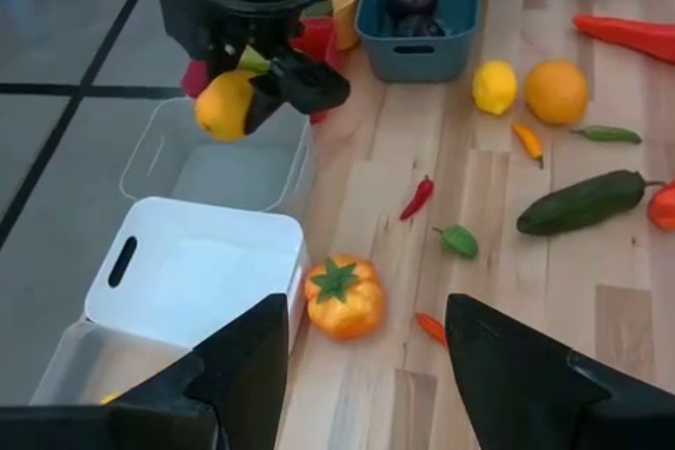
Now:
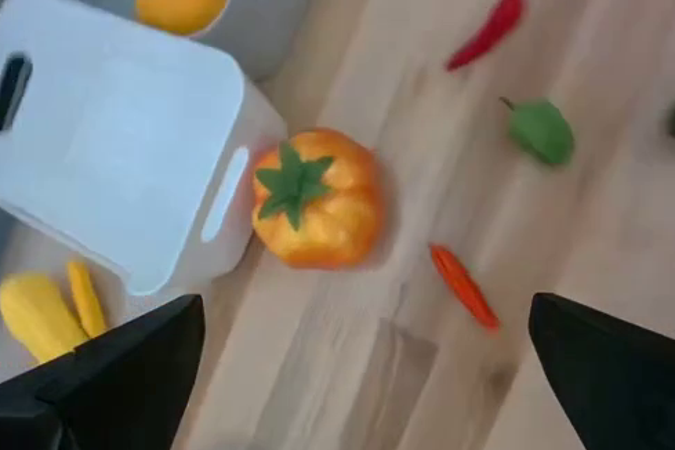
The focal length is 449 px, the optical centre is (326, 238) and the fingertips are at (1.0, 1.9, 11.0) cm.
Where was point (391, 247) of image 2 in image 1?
[392, 320]
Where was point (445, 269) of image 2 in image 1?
[427, 326]
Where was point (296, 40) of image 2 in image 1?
[307, 214]
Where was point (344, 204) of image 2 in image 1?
[367, 287]
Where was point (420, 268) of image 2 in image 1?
[412, 330]
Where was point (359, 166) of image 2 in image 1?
[369, 268]
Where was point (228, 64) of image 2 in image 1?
[291, 222]
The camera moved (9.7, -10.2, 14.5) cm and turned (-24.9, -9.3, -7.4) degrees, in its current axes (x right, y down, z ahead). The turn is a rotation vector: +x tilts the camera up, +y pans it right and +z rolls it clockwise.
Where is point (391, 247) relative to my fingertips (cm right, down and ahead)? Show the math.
Match in image 1: (392, 320)
Lens distortion: small
Without the rotation = (392, 320) rotated by (24.9, 9.3, 7.4) degrees = (472, 134)
Shift in y = 134 - 247 = -113 px
Pixels from centre = 134 - 238 = -104 px
Depth = (focal length × move down - pixels from centre × move ahead) / shift = (449 × (-10.2) - (-104) × 14.5) / (-113) = (-4579.8 - (-1508)) / (-113) = -3071.8 / (-113) = 27.2 cm
Right of the camera = (x - centre x) × depth / focal length = (391 - 326) × 27.2 / 449 = 3.9 cm
Down from the camera = (y - centre y) × depth / focal length = (247 - 238) × 27.2 / 449 = 0.5 cm
From the fingertips = (right, down, depth) - fingertips = (3.9, 0.5, 27.2) - (1.0, 1.9, 11.0) = (2.9, -1.4, 16.2) cm
If I closed now, would that point be between the fingertips? no
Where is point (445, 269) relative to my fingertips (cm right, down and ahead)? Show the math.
Match in image 1: (427, 326)
Lens distortion: small
Without the rotation = (427, 326) rotated by (24.9, 9.3, 7.4) degrees = (509, 145)
Shift in y = 145 - 269 = -124 px
Pixels from centre = 145 - 238 = -93 px
Depth = (focal length × move down - pixels from centre × move ahead) / shift = (449 × (-10.2) - (-93) × 14.5) / (-124) = (-4579.8 - (-1348.5)) / (-124) = -3231.3 / (-124) = 26.1 cm
Right of the camera = (x - centre x) × depth / focal length = (445 - 326) × 26.1 / 449 = 6.9 cm
Down from the camera = (y - centre y) × depth / focal length = (269 - 238) × 26.1 / 449 = 1.8 cm
From the fingertips = (right, down, depth) - fingertips = (6.9, 1.8, 26.1) - (1.0, 1.9, 11.0) = (5.9, -0.1, 15.1) cm
If I closed now, would that point be between the fingertips? no
